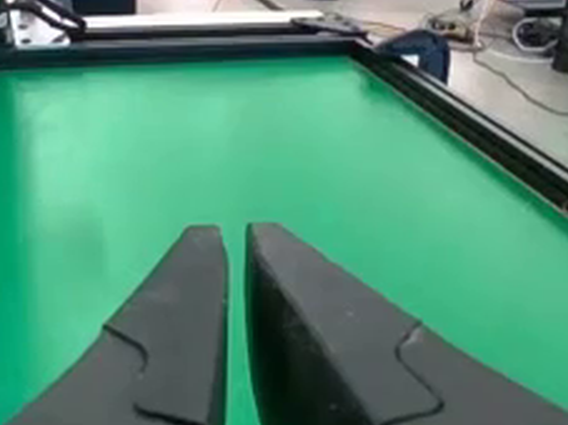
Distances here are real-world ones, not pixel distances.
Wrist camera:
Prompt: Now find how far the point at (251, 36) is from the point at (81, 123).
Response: about 28.5 cm

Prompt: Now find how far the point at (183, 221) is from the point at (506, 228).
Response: about 20.1 cm

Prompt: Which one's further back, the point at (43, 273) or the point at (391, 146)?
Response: the point at (391, 146)

